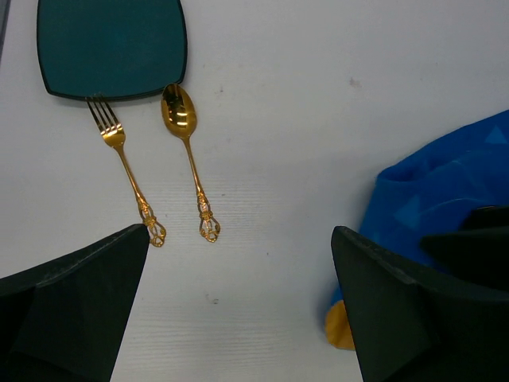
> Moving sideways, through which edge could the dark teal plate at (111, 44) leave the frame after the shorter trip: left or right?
left
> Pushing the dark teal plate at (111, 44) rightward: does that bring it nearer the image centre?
yes
